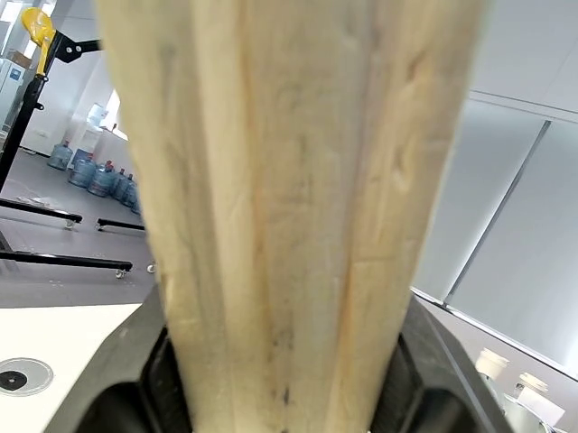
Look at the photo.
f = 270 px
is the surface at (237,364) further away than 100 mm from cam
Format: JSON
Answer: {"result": false}
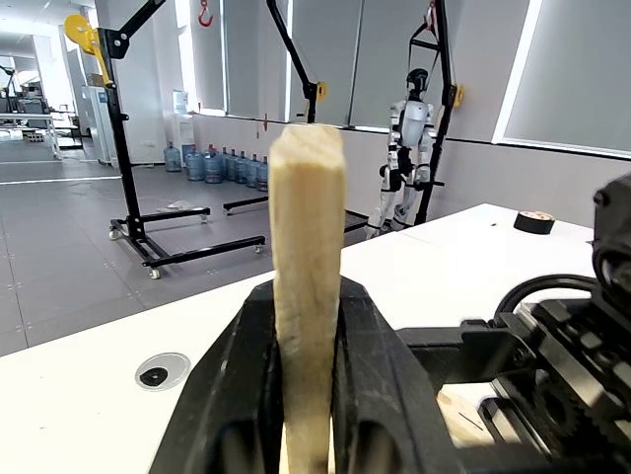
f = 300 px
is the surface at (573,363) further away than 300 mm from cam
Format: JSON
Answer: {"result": false}
